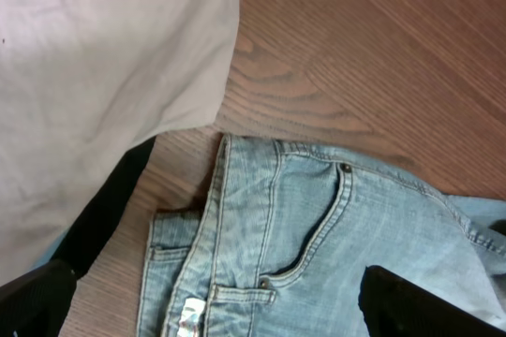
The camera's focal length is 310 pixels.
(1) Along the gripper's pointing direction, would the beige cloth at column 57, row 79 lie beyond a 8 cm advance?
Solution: Yes
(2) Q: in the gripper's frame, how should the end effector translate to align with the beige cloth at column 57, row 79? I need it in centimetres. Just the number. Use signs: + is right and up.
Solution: [-9.5, 4.1]
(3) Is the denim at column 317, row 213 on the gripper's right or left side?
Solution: right
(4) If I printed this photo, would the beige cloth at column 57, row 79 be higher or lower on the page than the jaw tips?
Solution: Higher
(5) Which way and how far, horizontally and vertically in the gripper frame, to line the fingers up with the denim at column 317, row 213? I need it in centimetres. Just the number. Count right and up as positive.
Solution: [8.3, -7.1]
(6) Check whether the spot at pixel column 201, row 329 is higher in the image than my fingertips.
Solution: No
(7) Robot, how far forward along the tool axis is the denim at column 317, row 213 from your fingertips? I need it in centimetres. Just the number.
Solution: 13.8
